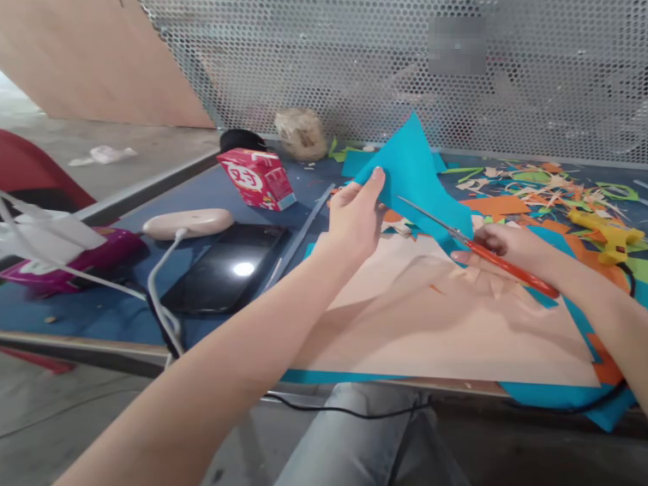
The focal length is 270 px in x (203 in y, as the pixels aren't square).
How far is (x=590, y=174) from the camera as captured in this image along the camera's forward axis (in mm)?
425

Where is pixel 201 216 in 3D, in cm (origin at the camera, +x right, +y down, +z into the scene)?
(-15.4, -5.0, 44.2)

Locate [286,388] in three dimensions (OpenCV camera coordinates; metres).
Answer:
(-0.106, 0.642, 1.029)

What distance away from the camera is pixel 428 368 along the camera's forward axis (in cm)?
22.8

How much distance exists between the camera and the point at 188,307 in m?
0.34

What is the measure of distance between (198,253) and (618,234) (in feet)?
1.86

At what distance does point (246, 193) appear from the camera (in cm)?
46.9

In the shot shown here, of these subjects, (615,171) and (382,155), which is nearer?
(382,155)

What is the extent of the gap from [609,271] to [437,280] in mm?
229

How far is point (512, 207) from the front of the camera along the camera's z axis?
1.227 ft

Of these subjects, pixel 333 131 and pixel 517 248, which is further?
pixel 333 131

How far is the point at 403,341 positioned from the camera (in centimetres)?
25.0

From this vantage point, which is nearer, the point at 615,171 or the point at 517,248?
the point at 517,248

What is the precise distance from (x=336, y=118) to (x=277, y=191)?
31.1 centimetres

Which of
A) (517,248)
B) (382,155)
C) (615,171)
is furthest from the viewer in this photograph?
(615,171)

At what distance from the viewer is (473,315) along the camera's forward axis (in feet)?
0.82

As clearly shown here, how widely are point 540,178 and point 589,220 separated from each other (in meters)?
0.17

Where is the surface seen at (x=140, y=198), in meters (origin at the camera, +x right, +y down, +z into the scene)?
(-0.298, -0.105, 0.601)

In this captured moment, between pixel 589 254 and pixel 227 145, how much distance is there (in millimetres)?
671

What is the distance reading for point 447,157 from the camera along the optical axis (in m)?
0.56

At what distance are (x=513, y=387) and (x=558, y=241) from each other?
262 millimetres

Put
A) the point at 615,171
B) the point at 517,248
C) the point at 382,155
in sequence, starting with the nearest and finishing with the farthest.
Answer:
1. the point at 517,248
2. the point at 382,155
3. the point at 615,171

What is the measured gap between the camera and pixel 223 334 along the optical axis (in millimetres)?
246
